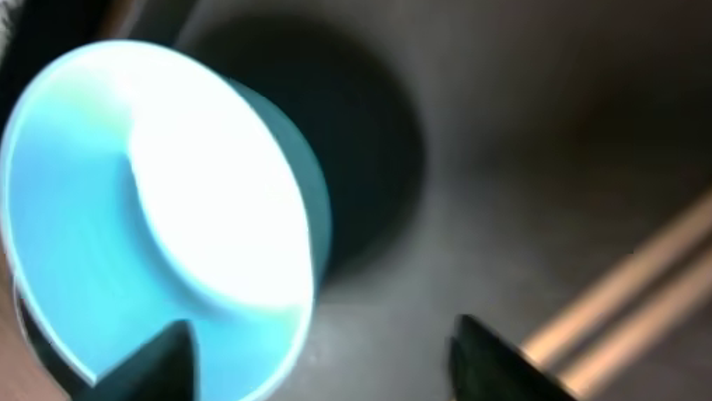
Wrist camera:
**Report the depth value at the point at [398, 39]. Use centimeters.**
14 centimeters.

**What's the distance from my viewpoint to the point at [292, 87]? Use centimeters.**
16 centimeters.

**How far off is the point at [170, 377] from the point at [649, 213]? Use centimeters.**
13 centimeters.

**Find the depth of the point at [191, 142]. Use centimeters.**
17 centimeters.

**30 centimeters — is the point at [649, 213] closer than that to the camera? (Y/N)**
Y.

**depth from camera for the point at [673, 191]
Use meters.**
0.13 meters.

